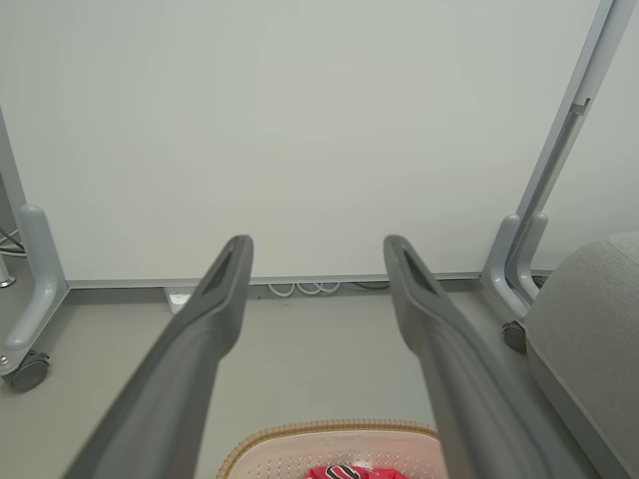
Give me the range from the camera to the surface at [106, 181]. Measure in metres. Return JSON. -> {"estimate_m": 0.605}
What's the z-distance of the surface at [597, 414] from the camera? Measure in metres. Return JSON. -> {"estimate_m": 0.488}
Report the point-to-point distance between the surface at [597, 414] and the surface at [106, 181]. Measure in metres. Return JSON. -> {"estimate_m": 0.836}
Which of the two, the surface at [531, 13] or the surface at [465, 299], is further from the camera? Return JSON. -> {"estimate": "surface at [465, 299]"}
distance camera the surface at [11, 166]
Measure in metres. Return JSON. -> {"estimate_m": 0.570}
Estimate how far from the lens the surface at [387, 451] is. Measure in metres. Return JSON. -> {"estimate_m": 0.458}
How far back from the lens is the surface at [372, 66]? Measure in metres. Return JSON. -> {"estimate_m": 0.563}
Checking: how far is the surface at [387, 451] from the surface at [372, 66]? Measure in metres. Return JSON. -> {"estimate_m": 0.562}
